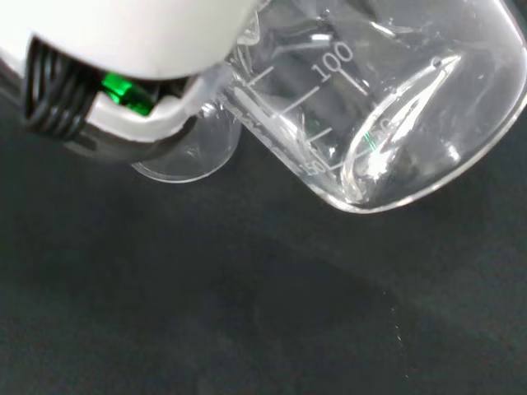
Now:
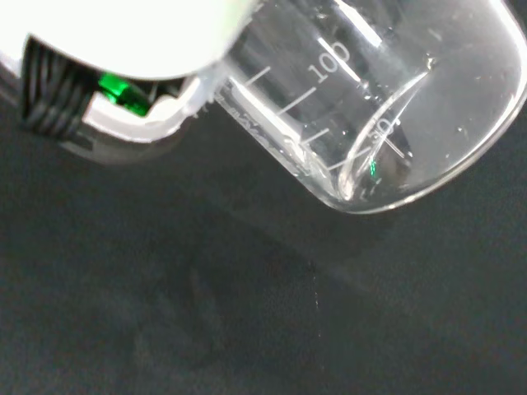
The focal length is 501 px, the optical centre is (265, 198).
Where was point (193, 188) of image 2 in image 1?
[249, 224]
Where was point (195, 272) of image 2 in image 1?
[258, 310]
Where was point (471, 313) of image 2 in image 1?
out of view
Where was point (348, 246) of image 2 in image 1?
[429, 272]
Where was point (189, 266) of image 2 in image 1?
[251, 303]
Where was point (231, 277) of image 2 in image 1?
[298, 314]
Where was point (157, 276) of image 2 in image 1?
[218, 316]
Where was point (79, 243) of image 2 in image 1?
[139, 286]
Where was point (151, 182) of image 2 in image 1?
[208, 221]
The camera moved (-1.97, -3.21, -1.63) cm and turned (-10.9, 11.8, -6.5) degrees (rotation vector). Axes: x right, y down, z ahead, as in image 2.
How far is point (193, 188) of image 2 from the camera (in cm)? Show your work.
Match in image 1: (249, 224)
Lens distortion: small
Corrected for the turn = (249, 224) rotated by (10.9, -11.8, 6.5) degrees = (145, 119)
Disparity in y = 119 - 188 = -69 px
Pixels from centre = 119 - 198 = -79 px
Depth = (focal length · move down - pixels from centre · move ahead) / disparity = (501 · (-3.21) - (-79) · (-1.63)) / (-69) = (-1608.21 - 128.77) / (-69) = -1736.98 / (-69) = 25.2 cm
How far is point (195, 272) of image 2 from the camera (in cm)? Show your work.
Match in image 1: (258, 310)
Lens distortion: small
Corrected for the turn = (258, 310) rotated by (10.9, -11.8, 6.5) degrees = (147, 207)
Disparity in y = 207 - 272 = -65 px
Pixels from centre = 207 - 198 = 9 px
Depth = (focal length · move down - pixels from centre · move ahead) / disparity = (501 · (-3.21) - 9 · (-1.63)) / (-65) = (-1608.21 - (-14.67)) / (-65) = -1593.54 / (-65) = 24.5 cm
